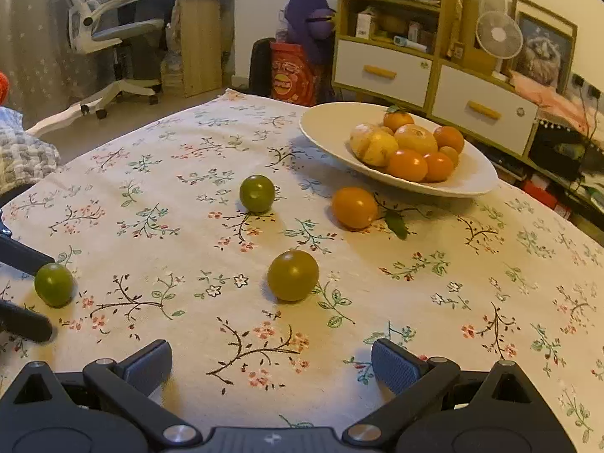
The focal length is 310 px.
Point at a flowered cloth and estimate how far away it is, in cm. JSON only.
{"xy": [488, 278], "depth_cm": 19.3}
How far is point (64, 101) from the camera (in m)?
1.478
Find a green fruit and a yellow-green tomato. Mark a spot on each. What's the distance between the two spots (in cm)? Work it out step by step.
Green fruit: at (55, 286), depth ≈ 15.9 cm
Yellow-green tomato: at (294, 271), depth ≈ 17.3 cm
Difference across the image ≈ 14.5 cm
Depth difference = 17.3 - 15.9 = 1.4 cm
Total distance = √(difference across the image² + depth difference²) = √(14.5² + 1.4²) = 14.6 cm
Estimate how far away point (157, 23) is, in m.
1.232
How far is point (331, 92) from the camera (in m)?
1.190
